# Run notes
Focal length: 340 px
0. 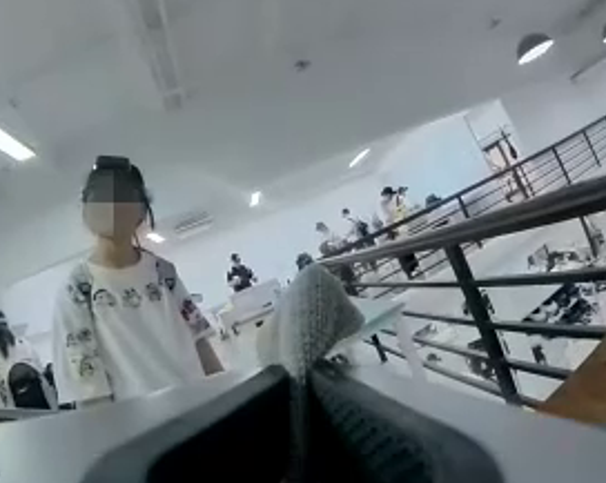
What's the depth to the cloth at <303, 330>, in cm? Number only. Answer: 11
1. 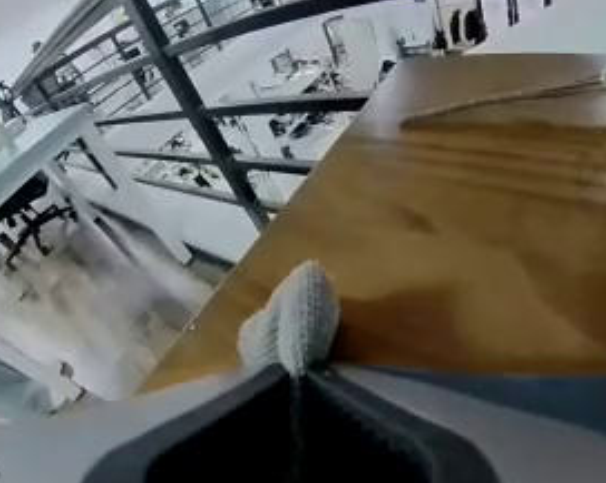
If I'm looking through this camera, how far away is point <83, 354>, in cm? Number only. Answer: 125
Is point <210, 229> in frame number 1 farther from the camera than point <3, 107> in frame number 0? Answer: no
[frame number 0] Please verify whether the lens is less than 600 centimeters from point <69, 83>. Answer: yes
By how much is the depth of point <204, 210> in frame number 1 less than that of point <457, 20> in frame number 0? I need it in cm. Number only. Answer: 214
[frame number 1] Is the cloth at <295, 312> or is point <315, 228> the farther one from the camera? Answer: point <315, 228>
